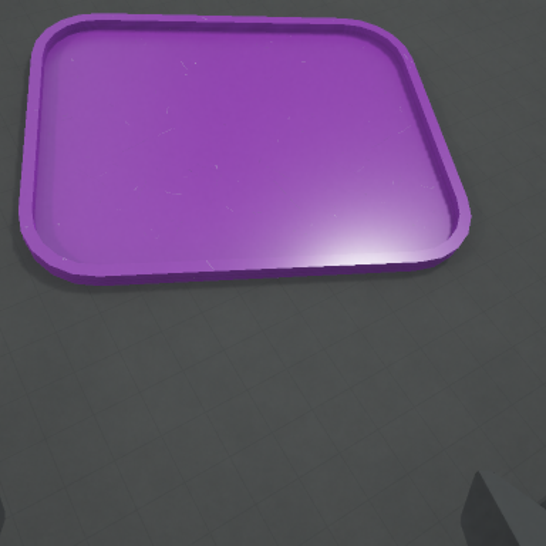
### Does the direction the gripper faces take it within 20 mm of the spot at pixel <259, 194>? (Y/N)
N

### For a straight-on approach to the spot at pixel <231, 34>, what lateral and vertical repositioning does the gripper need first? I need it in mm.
2 left / 43 up

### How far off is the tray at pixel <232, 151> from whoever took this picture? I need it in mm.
359

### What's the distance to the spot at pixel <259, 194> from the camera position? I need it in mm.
344

